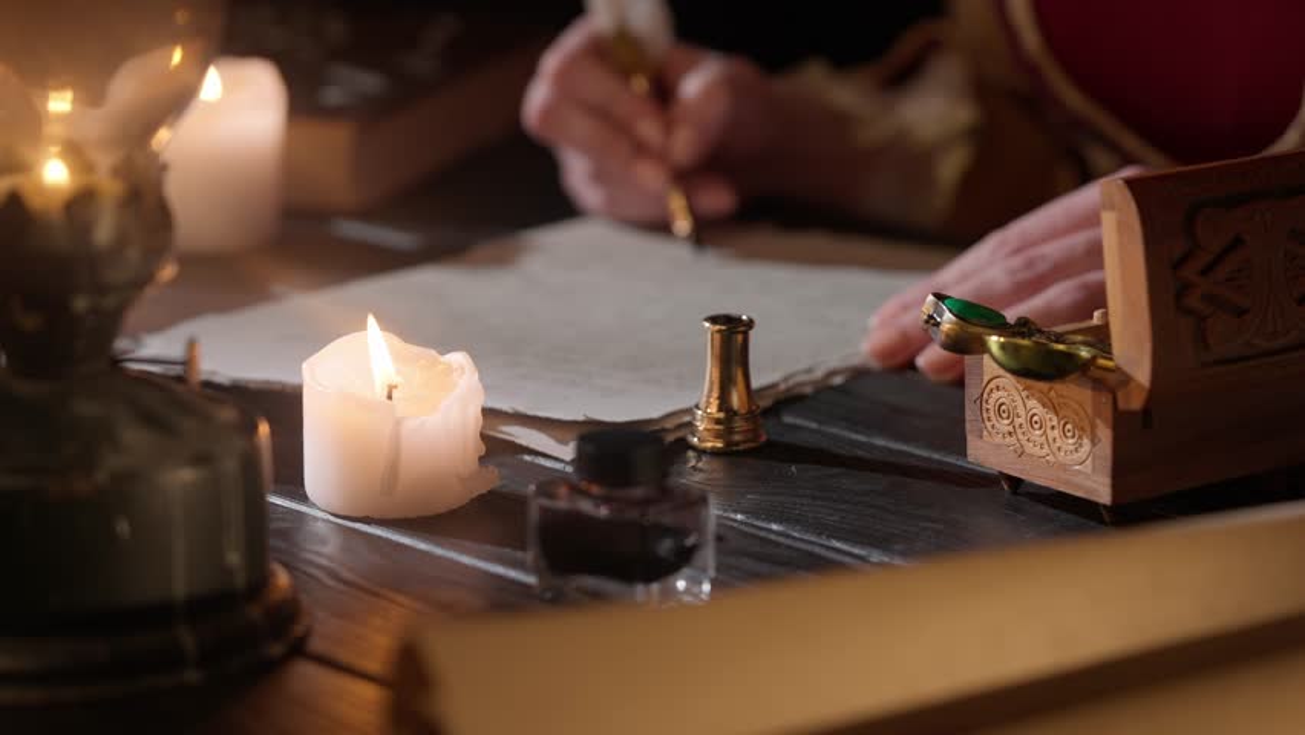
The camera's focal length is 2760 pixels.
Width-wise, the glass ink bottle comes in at 5.3 cm.
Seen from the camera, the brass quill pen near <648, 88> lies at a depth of 129.2 cm.
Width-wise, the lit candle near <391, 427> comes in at 5.9 cm.
